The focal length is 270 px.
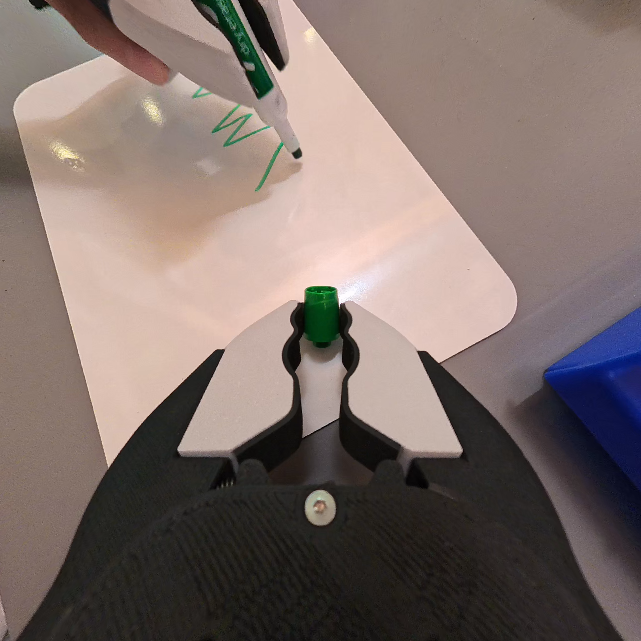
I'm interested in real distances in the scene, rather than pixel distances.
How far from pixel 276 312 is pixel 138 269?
0.11 metres

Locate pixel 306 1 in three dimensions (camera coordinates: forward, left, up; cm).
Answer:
(21.7, 1.1, 25.8)

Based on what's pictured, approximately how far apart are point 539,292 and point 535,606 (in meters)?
0.15

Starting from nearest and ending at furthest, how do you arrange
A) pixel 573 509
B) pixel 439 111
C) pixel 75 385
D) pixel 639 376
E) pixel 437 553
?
pixel 437 553, pixel 639 376, pixel 573 509, pixel 75 385, pixel 439 111

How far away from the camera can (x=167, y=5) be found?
0.324 feet

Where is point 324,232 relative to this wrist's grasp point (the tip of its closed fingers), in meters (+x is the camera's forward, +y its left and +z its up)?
(0.018, -0.002, 0.046)

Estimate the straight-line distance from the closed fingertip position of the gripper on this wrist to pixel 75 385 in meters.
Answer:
0.14

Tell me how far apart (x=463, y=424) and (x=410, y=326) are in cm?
8.0

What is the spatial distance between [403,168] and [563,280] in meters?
0.11

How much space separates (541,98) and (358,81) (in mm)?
123

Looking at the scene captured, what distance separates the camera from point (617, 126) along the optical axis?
0.561ft

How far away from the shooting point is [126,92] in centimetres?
20.1

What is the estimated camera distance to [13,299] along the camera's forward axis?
0.16 metres

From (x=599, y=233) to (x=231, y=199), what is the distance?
0.22 m

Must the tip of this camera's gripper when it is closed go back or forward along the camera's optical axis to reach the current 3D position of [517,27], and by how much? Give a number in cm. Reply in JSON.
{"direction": "forward", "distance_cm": 5.3}

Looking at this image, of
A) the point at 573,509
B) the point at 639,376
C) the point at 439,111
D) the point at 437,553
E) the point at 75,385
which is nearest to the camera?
the point at 437,553

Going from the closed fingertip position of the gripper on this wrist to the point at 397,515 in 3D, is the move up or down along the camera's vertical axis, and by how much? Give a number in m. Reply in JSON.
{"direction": "down", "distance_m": 0.043}

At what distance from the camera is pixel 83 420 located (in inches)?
5.59

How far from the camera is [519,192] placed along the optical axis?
163 mm

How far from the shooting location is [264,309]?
0.499ft

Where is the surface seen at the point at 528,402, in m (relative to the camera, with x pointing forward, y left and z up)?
(0.133, -0.103, -0.041)

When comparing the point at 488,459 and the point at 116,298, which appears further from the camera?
the point at 116,298

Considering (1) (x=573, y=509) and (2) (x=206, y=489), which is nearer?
(2) (x=206, y=489)

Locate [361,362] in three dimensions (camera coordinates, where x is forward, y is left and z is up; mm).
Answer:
(89, -13, -14)

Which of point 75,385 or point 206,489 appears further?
point 75,385

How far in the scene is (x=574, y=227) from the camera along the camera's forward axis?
0.15 m

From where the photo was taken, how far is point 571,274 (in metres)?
0.15
